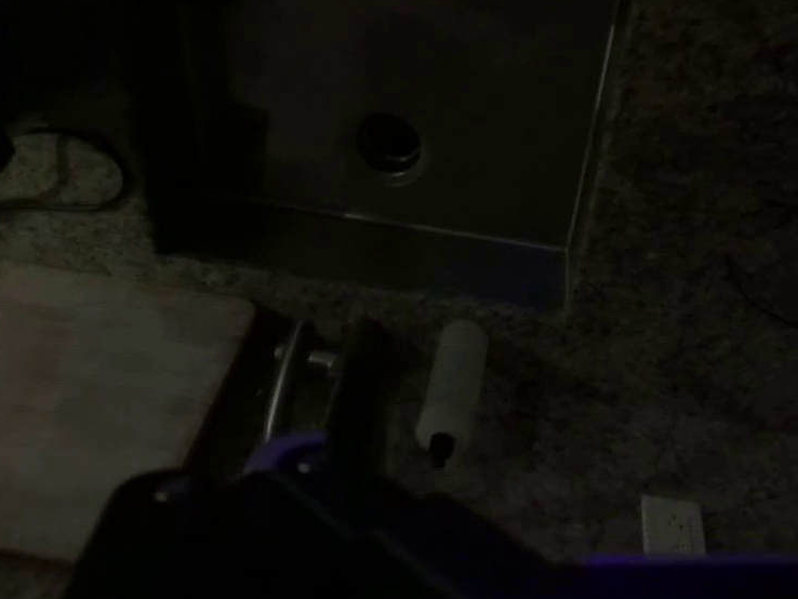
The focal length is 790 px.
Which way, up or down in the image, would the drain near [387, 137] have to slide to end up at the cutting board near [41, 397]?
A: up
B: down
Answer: B
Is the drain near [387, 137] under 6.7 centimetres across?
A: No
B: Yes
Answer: A
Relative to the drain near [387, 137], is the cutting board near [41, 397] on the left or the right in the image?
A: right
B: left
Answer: B
